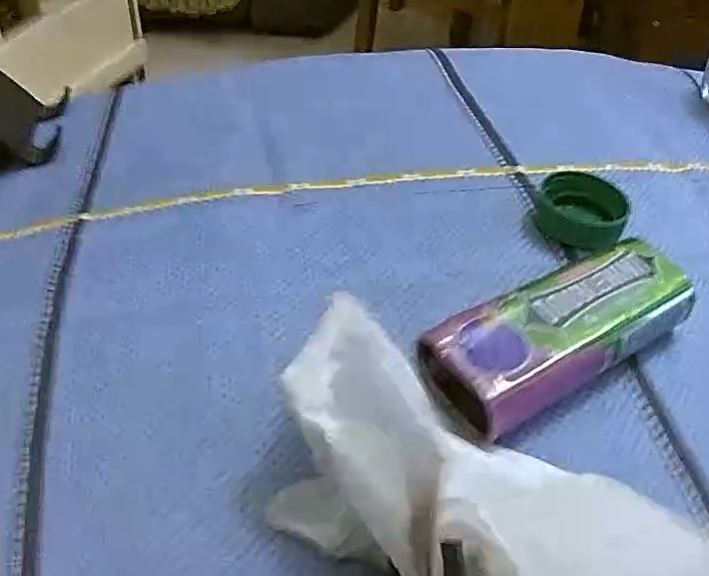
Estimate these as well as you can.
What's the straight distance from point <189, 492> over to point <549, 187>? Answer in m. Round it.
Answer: 0.15 m
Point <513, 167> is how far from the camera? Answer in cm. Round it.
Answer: 23 cm
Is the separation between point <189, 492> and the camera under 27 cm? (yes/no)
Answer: yes
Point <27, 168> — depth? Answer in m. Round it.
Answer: 0.25 m
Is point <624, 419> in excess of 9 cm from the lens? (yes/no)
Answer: yes
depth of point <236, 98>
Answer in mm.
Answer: 279 mm
